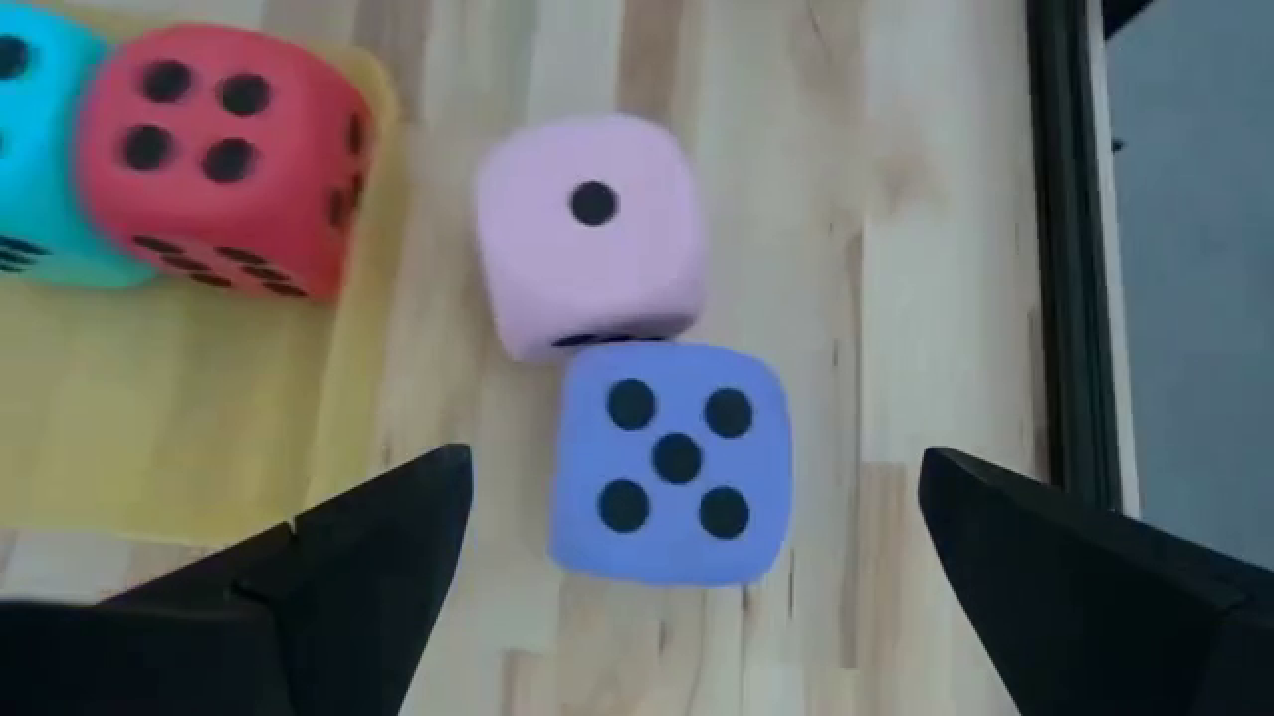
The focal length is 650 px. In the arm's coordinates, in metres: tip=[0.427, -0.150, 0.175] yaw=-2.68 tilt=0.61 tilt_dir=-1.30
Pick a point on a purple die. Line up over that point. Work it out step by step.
Purple die: at (669, 462)
Going straight down, the gripper lands at: (631, 492)
Gap right in the image ~ 0.013 m
Gap up in the image ~ 0.009 m
Image right, in the arm's axes = (cos(yaw), sin(yaw)) = (cos(-2.68), sin(-2.68)) = (-0.895, -0.445)
Image up, in the arm's axes = (-sin(yaw), cos(yaw)) = (0.445, -0.895)
Move = gap right * image right + gap up * image up = 0.013 * (-0.895, -0.445) + 0.009 * (0.445, -0.895) = (-0.008, -0.014) m
Goal = tip + move = (0.427, -0.150) + (-0.008, -0.014) = (0.419, -0.164) m
Length of the move = sqrt((-0.008)**2 + (-0.014)**2) = 0.016 m
Lined up before the move (within 0.02 m)? 0.016 < 0.02, so yes
